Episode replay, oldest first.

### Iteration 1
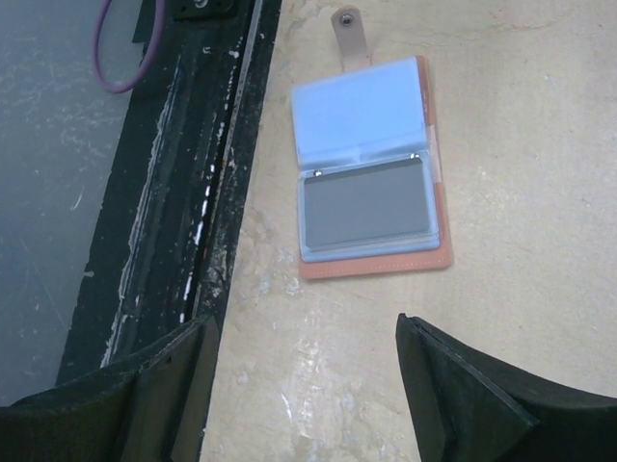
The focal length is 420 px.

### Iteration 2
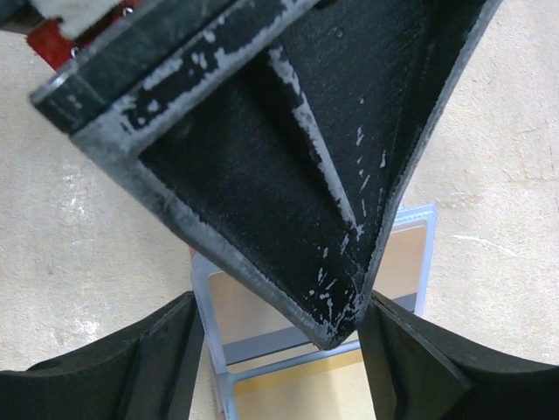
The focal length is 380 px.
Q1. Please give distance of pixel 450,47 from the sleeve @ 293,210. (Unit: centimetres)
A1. about 4.0 cm

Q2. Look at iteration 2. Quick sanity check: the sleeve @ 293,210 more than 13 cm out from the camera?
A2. no

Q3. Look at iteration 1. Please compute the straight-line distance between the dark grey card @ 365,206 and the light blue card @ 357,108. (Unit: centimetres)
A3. about 7.5 cm

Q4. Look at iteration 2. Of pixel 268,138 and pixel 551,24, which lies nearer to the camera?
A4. pixel 268,138

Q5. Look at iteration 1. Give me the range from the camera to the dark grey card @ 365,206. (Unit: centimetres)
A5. about 29.1 cm

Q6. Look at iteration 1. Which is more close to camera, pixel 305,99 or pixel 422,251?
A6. pixel 422,251

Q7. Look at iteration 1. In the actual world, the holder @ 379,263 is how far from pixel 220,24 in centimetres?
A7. about 27.7 cm

